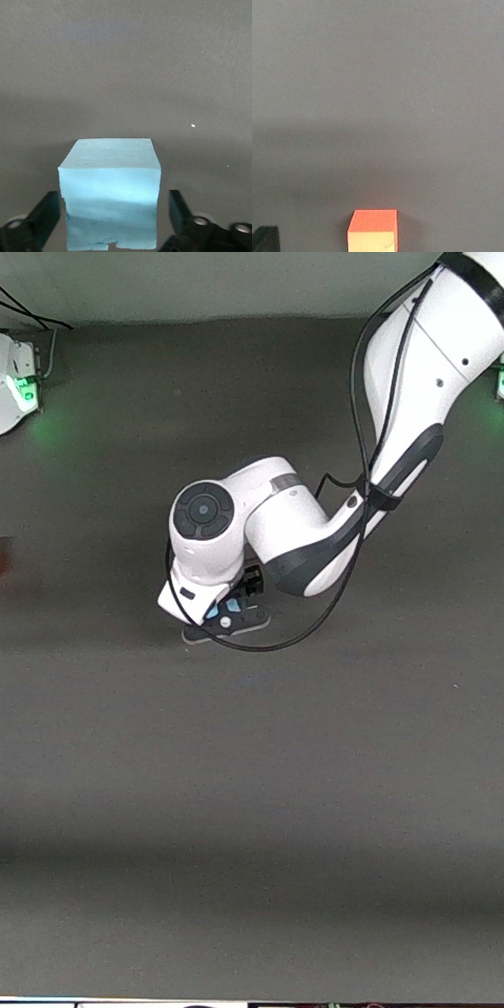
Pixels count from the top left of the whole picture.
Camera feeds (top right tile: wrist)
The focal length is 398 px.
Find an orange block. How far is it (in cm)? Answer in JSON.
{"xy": [372, 242], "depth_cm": 51.5}
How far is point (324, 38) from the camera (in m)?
0.523
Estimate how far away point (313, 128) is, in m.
0.547
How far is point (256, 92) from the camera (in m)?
0.538
